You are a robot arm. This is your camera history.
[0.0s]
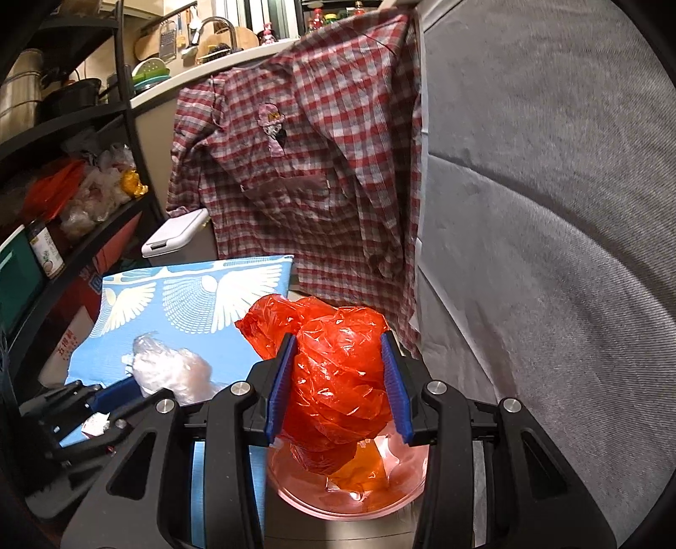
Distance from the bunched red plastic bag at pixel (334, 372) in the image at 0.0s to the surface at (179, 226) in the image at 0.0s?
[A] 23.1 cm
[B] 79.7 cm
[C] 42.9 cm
B
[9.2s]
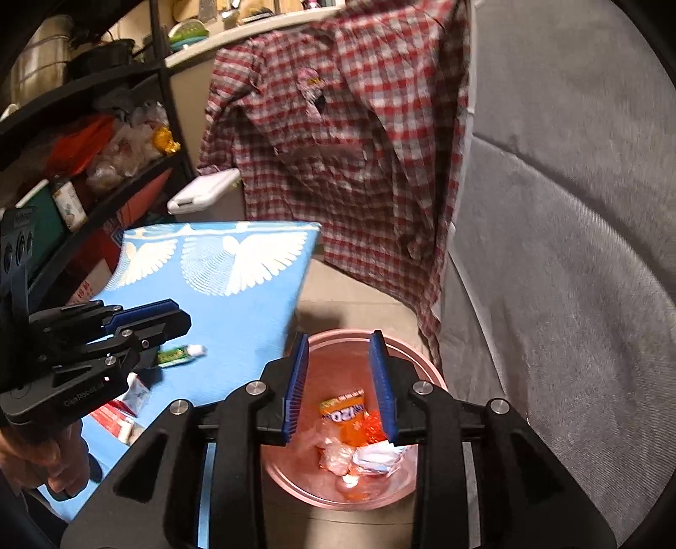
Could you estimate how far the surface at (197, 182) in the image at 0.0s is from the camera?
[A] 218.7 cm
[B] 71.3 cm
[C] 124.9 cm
B
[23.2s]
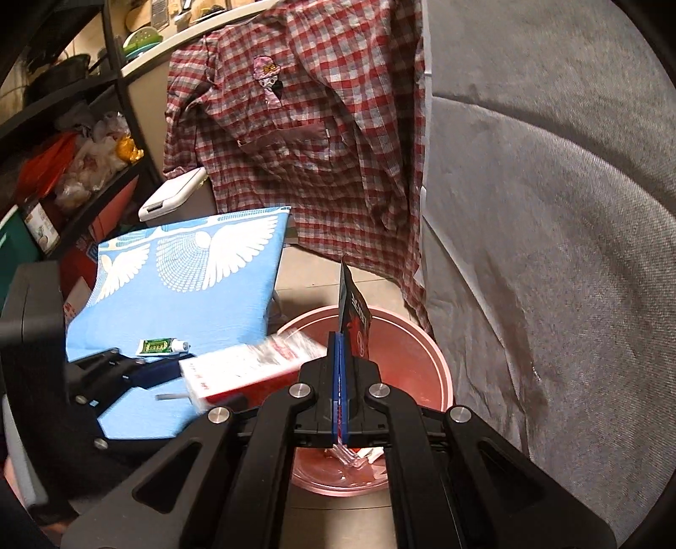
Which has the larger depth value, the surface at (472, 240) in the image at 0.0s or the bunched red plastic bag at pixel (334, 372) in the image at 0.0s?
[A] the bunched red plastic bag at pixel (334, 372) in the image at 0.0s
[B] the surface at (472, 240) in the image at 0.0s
B
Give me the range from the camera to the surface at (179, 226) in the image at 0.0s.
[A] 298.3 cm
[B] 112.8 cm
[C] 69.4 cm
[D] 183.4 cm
C
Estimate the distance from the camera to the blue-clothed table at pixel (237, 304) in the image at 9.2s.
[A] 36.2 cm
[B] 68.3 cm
A
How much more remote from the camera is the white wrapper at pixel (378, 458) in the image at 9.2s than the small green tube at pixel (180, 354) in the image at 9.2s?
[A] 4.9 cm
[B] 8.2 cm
B
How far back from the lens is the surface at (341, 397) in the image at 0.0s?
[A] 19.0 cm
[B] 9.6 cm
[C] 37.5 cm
B
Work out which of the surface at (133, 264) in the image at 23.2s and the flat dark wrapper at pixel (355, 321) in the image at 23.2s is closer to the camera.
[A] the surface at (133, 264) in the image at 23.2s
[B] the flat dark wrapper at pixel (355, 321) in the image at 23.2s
B
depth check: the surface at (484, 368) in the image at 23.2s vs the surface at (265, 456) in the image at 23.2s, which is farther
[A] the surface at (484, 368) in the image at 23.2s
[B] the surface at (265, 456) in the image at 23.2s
A
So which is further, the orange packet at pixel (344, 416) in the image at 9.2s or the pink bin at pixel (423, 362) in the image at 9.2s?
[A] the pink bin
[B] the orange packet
B
